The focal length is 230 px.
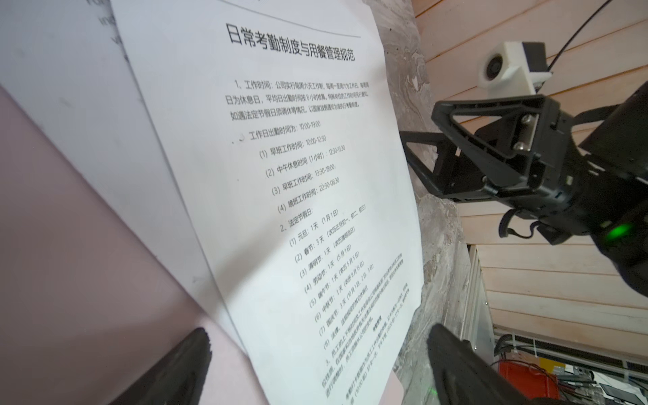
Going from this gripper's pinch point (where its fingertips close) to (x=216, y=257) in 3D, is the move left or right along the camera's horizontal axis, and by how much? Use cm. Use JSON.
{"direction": "left", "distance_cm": 4.5}

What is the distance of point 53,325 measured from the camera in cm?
6.6

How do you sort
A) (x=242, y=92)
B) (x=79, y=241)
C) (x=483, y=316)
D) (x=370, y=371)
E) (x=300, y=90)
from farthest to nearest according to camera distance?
(x=483, y=316)
(x=370, y=371)
(x=300, y=90)
(x=242, y=92)
(x=79, y=241)

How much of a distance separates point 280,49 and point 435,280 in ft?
1.059

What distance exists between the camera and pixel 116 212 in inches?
3.09

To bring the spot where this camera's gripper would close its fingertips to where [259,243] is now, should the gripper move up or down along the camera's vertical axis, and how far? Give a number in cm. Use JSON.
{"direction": "up", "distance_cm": 3.4}

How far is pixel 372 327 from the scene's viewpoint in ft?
0.641

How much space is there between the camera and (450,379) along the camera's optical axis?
3.12 inches

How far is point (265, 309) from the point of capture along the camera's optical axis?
0.387 ft

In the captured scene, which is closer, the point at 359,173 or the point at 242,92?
the point at 242,92

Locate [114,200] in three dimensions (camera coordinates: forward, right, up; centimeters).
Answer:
(7.9, -7.1, 0.3)

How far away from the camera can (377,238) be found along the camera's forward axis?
0.693 ft

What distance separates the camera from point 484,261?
556mm

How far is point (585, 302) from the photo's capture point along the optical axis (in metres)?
0.481

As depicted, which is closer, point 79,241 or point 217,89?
point 79,241

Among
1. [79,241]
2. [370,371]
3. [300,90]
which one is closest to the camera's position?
[79,241]

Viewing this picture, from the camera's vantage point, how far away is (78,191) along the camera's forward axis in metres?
0.072

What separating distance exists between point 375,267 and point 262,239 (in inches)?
4.81

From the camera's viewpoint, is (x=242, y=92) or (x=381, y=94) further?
(x=381, y=94)

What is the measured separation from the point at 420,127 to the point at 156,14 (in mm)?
305

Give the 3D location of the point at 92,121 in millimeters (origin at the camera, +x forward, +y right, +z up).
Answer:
(77, -76, 28)

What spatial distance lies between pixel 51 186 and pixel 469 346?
56.3 centimetres

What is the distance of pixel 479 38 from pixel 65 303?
520 mm

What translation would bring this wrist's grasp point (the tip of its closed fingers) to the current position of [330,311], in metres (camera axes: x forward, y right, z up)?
(0.061, 0.009, -0.015)

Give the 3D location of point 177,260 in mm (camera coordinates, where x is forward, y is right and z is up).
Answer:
(90, -56, -19)

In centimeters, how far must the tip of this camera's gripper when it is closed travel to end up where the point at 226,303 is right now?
4.3

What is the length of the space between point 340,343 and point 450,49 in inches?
18.01
